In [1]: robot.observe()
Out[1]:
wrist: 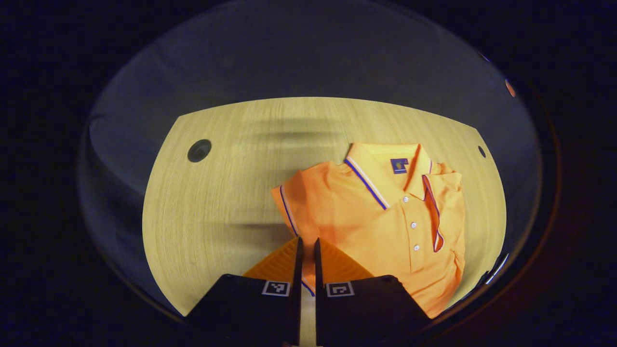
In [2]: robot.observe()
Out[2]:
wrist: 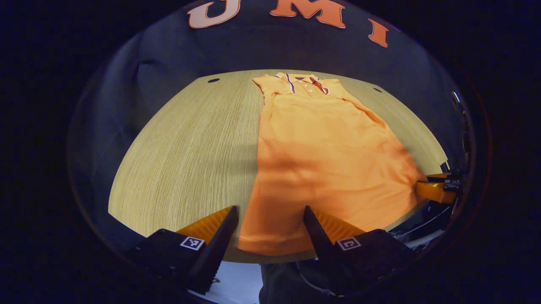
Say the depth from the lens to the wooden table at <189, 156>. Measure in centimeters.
19.8 cm
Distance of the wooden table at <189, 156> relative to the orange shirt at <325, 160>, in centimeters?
21.4 cm
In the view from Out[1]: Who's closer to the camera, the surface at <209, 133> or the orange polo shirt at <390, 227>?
the orange polo shirt at <390, 227>
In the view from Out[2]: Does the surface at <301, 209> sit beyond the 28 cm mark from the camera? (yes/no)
no
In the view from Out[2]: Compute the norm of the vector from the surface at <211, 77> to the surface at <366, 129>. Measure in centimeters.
69.8 cm
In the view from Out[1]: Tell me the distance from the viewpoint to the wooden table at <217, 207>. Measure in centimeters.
19.6 cm
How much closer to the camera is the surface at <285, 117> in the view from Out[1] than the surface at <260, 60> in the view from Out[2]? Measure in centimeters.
24.5 cm
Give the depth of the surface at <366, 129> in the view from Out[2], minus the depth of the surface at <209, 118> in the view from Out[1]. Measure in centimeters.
-4.8 cm
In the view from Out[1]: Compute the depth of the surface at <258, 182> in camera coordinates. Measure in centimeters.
21.6 cm
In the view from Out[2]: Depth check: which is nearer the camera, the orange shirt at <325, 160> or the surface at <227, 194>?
the surface at <227, 194>
